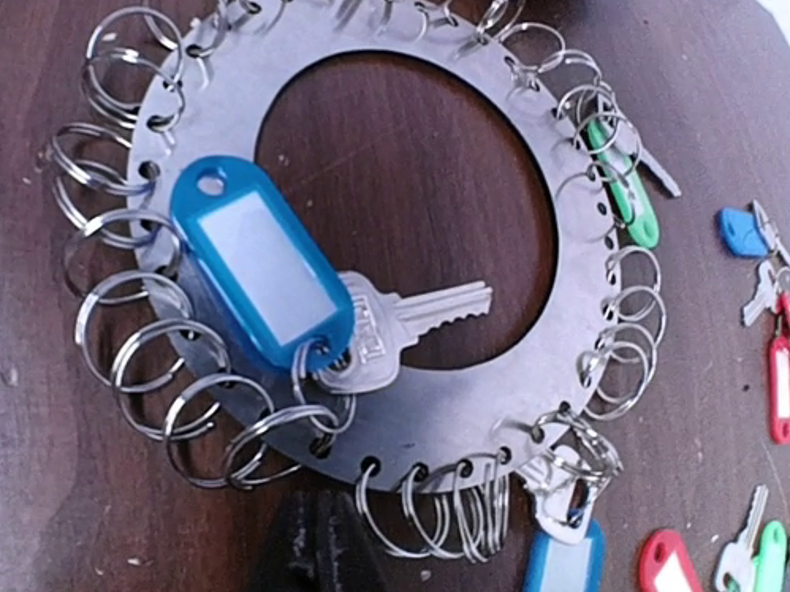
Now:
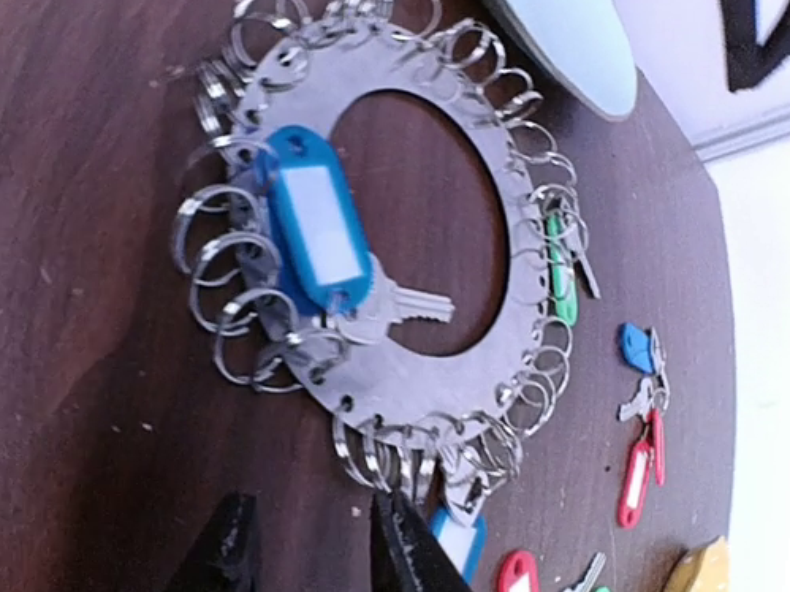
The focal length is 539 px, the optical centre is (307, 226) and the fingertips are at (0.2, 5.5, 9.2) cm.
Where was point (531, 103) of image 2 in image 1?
[513, 2]
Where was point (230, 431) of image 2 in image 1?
[231, 540]
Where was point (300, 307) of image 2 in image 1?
[266, 381]
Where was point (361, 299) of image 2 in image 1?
[350, 339]
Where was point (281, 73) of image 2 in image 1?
[172, 101]
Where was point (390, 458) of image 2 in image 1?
[448, 508]
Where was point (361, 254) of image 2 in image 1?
[333, 283]
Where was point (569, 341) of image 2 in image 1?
[655, 269]
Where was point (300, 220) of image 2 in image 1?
[237, 274]
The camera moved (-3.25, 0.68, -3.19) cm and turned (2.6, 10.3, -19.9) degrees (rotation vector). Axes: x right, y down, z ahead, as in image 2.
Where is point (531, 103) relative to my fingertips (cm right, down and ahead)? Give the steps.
In image 1: (513, 2)
Lens distortion: too large to triangulate
Depth: about 23.2 cm
Right of the camera: about 10.4 cm
Down from the camera: about -5.7 cm
Offset = (right, down, depth) - fingertips = (10.4, -5.7, 23.2) - (0.2, 5.5, 9.2) = (10.2, -11.2, 14.0) cm
Between the fingers? no
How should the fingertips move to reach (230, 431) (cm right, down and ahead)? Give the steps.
In image 1: (231, 540)
Lens distortion: significant, but it mostly cancels in the depth
Without the rotation = (231, 540) rotated by (-2.6, -10.3, 19.9) degrees = (8, 528)
Shift in x = 8 - 230 = -222 px
Pixels from centre = 8 - 307 = -299 px
Depth = (focal length * move right - pixels from centre * move ahead) / shift = (539 * (-3.25) - (-299) * (-3.19)) / (-222) = (-1751.75 - 953.81) / (-222) = -2705.56 / (-222) = 12.2 cm
Right of the camera: about -1.9 cm
Down from the camera: about 4.9 cm
Offset = (right, down, depth) - fingertips = (-1.9, 4.9, 12.2) - (0.2, 5.5, 9.2) = (-2.1, -0.6, 3.0) cm
Between the fingers? no
